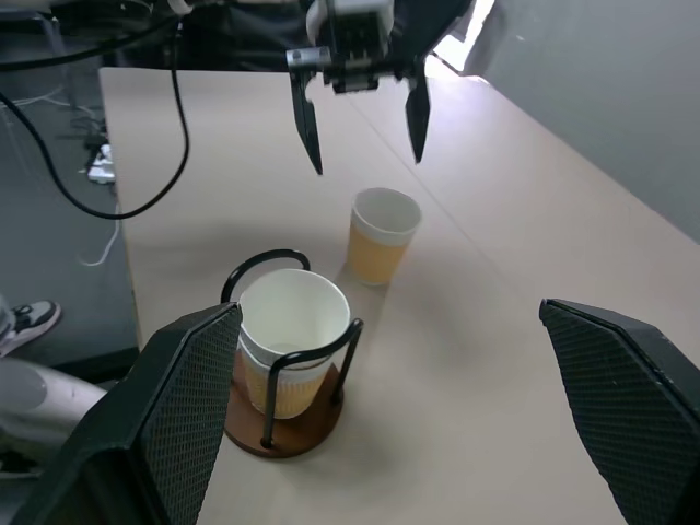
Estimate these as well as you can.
To switch this shot from landscape to portrait, suppose you rotate it a quarter turn to the left, counterclockwise. Would the tan paper cup then sit above or below the shoe?
[a] below [b] above
Answer: [b]
Would light from a torch held at the tan paper cup have to travel right or left across the picture to reach the shoe?
[a] right [b] left
Answer: [b]
A robot reported the shoe as the more distant object compared with the tan paper cup. Was that report accurate?
[a] no [b] yes
Answer: [b]
Suppose both were swapped for identical balls at the same spots. Which ball would appear tinier, the tan paper cup or the shoe?
[a] the tan paper cup [b] the shoe
Answer: [b]
